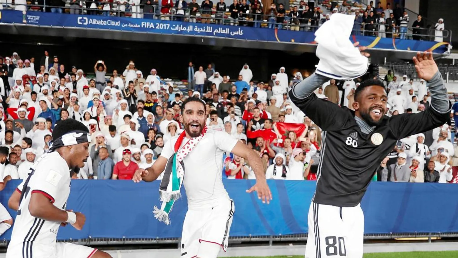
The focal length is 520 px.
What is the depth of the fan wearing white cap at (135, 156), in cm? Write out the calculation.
Endpoints: (138, 148), (138, 165)
True size ~ 36.5 cm
Size in the image = 165 - 148 = 17 px
Depth = focal length * true size / size in the image = 520 * 36.5 / 17 = 1116.5 cm
